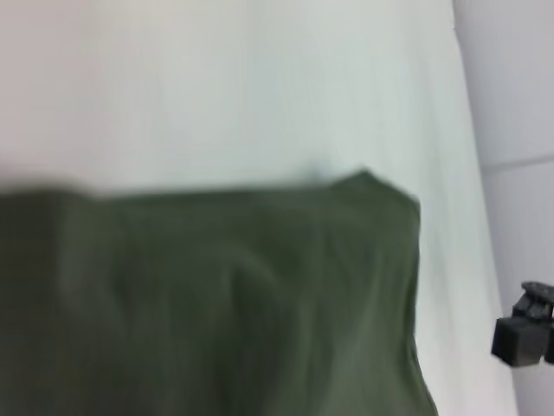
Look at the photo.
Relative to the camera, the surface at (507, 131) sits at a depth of thirty inches.
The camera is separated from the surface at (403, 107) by twenty-one inches.
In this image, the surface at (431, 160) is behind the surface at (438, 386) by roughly four inches.
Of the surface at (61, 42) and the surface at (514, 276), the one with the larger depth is the surface at (514, 276).
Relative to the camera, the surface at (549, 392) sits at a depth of thirty inches.
